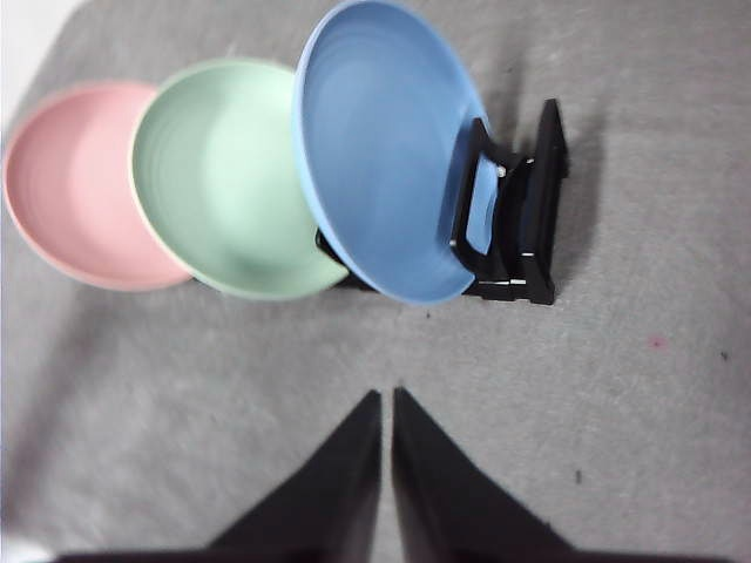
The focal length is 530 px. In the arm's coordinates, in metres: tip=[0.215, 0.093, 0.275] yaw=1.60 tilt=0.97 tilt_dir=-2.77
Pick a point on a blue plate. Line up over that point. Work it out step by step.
Blue plate: pixel (381, 146)
Going straight down, the gripper lands at: (568, 516)
Gap right in the picture ≈ -0.068 m
Gap up in the picture ≈ 0.225 m
Picture right, in the arm's axes = (cos(yaw), sin(yaw)) = (cos(1.60), sin(1.60)) = (-0.029, 1.000)
Picture up, in the arm's axes = (-sin(yaw), cos(yaw)) = (-1.000, -0.029)
Move = gap right * picture right + gap up * picture up = -0.068 * (-0.029, 1.000) + 0.225 * (-1.000, -0.029) = (-0.223, -0.075) m
New position = tip + move = (0.215, 0.093) + (-0.223, -0.075) = (-0.008, 0.018) m
Length of the move = sqrt((-0.223)^2 + (-0.075)^2) = 0.235 m
Lined up before moving (within 0.02 m)? 0.235 >= 0.02, so no
